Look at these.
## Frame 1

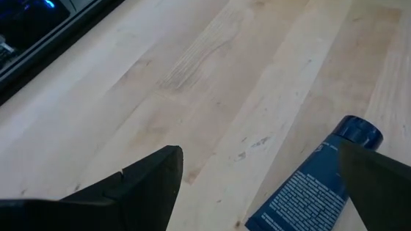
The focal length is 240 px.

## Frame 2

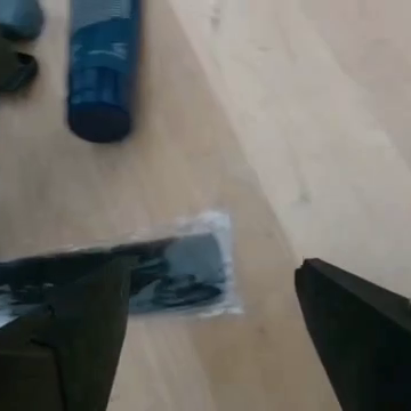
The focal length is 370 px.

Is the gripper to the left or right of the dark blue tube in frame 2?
right
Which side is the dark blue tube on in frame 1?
right
